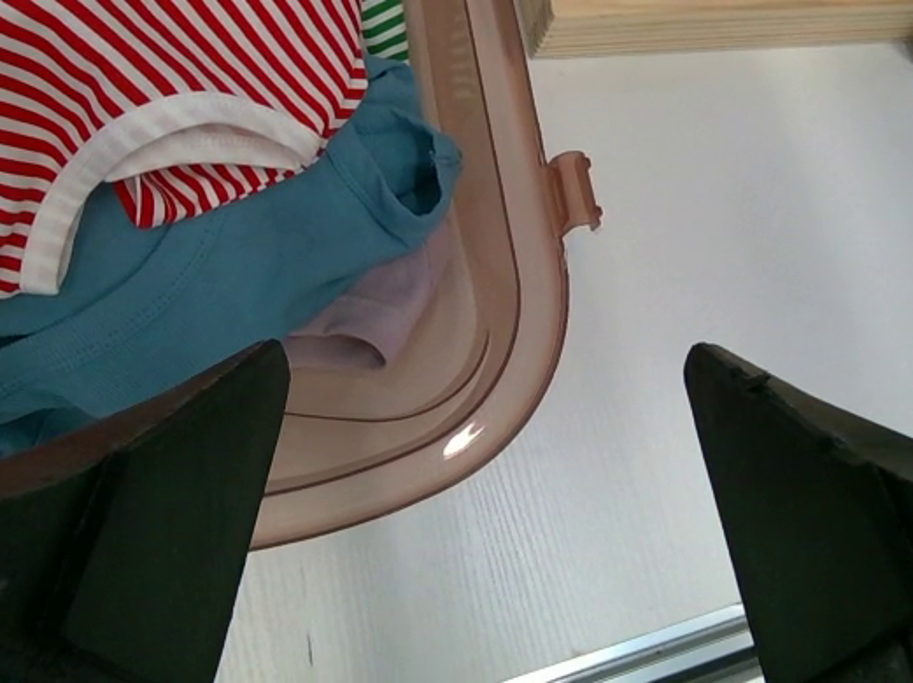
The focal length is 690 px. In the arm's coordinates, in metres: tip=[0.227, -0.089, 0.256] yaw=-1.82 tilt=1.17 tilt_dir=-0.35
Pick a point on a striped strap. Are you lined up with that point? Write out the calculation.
Striped strap: at (382, 0)
Going straight down, the gripper lands at: (406, 419)
Gap right in the picture: about -0.025 m
Gap up in the picture: about 0.230 m
Picture right, in the arm's axes = (cos(yaw), sin(yaw)) = (cos(-1.82), sin(-1.82)) = (-0.247, -0.969)
Picture up, in the arm's axes = (-sin(yaw), cos(yaw)) = (0.969, -0.247)
Move = gap right * picture right + gap up * picture up = -0.025 * (-0.247, -0.969) + 0.230 * (0.969, -0.247) = (0.229, -0.033) m
Goal = tip + move = (0.227, -0.089) + (0.229, -0.033) = (0.456, -0.122) m
Length of the move = sqrt(0.229^2 + (-0.033)^2) = 0.231 m
Lined up (within 0.02 m)? 0.231 >= 0.02, so no
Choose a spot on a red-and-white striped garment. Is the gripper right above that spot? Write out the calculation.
Red-and-white striped garment: at (149, 4)
Going straight down, the gripper lands at: (406, 419)
Gap right in the picture: about -0.111 m
Gap up in the picture: about 0.139 m
Picture right, in the arm's axes = (cos(yaw), sin(yaw)) = (cos(-1.82), sin(-1.82)) = (-0.247, -0.969)
Picture up, in the arm's axes = (-sin(yaw), cos(yaw)) = (0.969, -0.247)
Move = gap right * picture right + gap up * picture up = -0.111 * (-0.247, -0.969) + 0.139 * (0.969, -0.247) = (0.162, 0.073) m
Goal = tip + move = (0.227, -0.089) + (0.162, 0.073) = (0.389, -0.016) m
Length of the move = sqrt(0.162^2 + 0.073^2) = 0.178 m
Lined up (within 0.02 m)? 0.178 >= 0.02, so no
